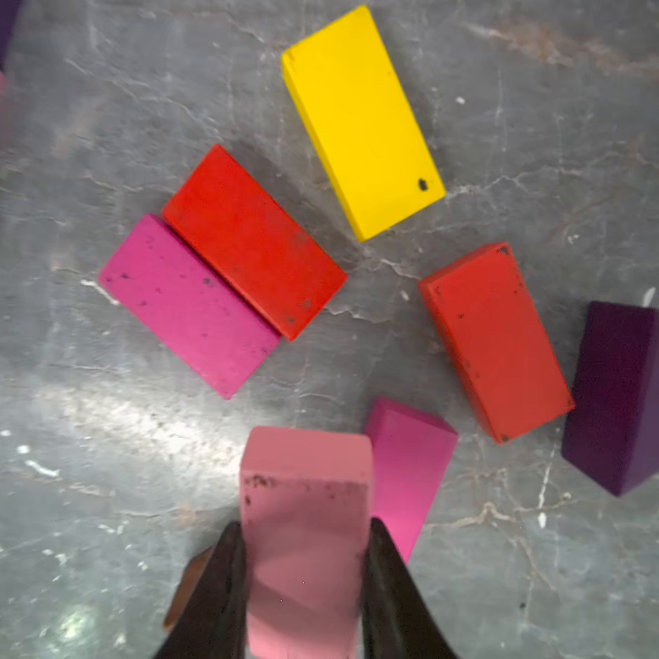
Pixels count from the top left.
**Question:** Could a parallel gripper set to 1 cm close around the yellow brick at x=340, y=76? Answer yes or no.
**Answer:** No.

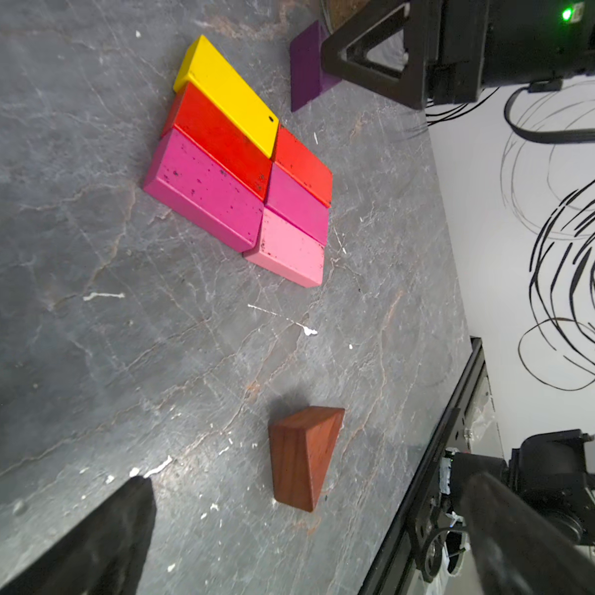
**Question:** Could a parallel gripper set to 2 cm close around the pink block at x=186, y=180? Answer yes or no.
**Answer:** No.

